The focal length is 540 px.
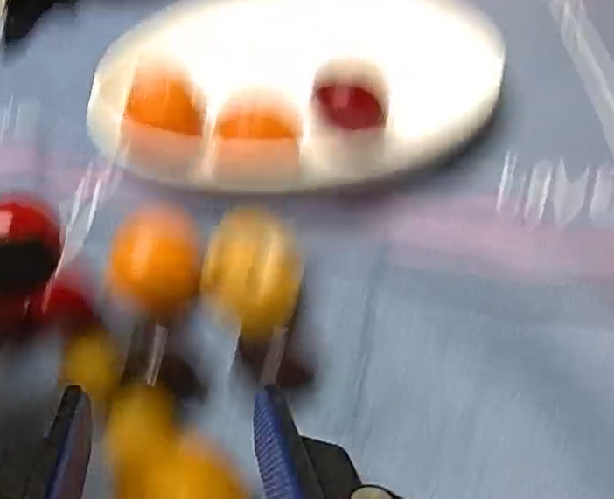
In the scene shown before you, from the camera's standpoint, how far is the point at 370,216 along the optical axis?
0.250 meters

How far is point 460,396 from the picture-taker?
18.1cm

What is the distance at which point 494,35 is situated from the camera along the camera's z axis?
1.178 ft

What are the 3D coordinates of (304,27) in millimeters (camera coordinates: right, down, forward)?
(5, -169, 388)

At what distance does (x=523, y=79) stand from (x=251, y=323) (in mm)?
246

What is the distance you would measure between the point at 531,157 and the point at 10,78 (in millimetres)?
432

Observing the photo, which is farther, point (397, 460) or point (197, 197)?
point (197, 197)

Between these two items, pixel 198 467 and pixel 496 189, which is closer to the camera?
pixel 198 467

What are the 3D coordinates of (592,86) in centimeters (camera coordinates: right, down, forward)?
(19.5, -10.4, 30.9)

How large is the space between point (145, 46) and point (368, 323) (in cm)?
27.3

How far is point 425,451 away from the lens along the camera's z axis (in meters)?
0.170

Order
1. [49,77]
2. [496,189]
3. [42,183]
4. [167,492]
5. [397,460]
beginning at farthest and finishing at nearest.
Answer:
[49,77] > [42,183] > [496,189] > [397,460] > [167,492]

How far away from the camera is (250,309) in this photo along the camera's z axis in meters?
0.198

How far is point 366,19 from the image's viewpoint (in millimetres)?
382

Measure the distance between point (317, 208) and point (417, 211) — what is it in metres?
0.048

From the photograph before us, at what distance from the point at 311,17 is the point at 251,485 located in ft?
1.126

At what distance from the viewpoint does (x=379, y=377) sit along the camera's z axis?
0.191 metres

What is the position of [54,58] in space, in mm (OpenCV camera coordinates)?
(-225, -182, 436)

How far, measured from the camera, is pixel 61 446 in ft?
0.285

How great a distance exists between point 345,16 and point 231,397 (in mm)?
309

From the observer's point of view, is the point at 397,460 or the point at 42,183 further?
the point at 42,183

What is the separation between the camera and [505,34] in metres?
0.364

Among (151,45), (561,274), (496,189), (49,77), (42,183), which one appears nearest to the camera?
(561,274)
